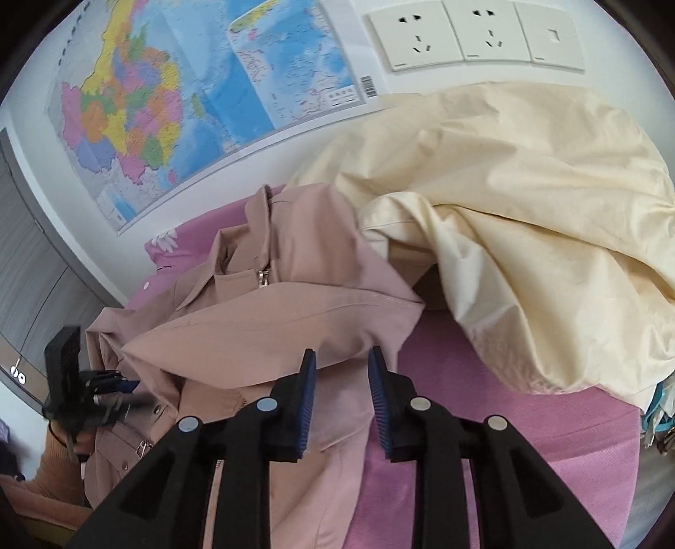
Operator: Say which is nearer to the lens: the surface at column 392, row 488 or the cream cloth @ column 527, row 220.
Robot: cream cloth @ column 527, row 220
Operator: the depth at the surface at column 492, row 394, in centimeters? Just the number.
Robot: 14.3
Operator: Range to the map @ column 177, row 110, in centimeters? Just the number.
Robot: 29.0
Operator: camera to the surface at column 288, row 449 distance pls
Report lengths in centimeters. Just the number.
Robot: 6.4
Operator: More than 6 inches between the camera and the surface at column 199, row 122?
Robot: yes
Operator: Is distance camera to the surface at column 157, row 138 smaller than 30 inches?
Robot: yes
